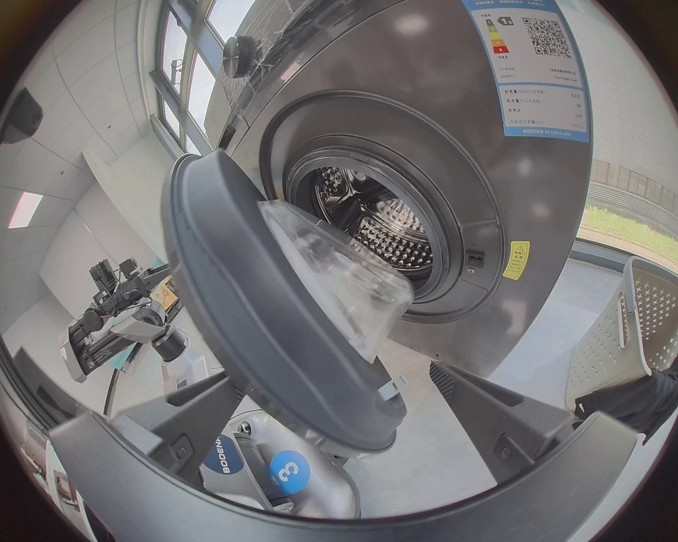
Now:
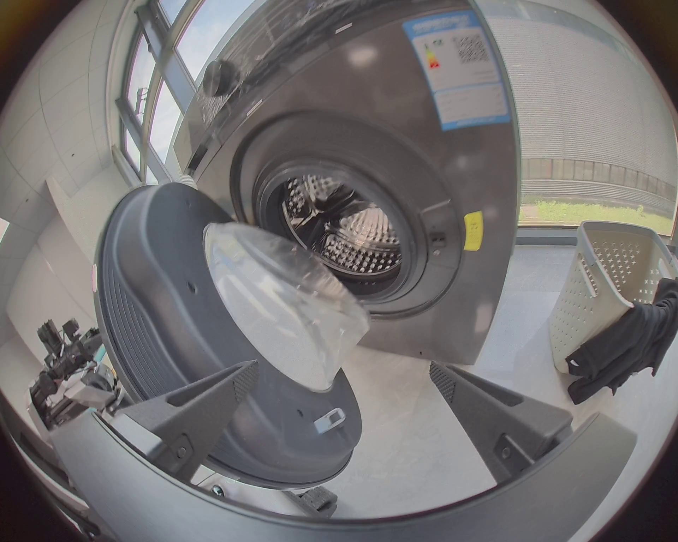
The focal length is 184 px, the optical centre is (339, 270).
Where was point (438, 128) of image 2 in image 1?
[498, 132]
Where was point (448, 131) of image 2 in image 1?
[511, 138]
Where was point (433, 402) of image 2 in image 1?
[438, 405]
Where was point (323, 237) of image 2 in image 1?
[358, 219]
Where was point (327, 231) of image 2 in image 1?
[363, 213]
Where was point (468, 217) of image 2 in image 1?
[513, 244]
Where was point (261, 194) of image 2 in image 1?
[291, 179]
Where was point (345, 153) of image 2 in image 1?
[381, 147]
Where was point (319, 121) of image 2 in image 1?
[351, 107]
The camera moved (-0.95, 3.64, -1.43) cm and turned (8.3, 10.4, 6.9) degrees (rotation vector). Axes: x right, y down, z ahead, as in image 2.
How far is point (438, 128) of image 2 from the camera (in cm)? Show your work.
Match in image 1: (498, 132)
Lens distortion: too large to triangulate
Estimated depth ≈ 12.8 cm
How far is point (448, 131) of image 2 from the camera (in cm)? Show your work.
Match in image 1: (511, 138)
Lens distortion: too large to triangulate
Estimated depth ≈ 12.6 cm
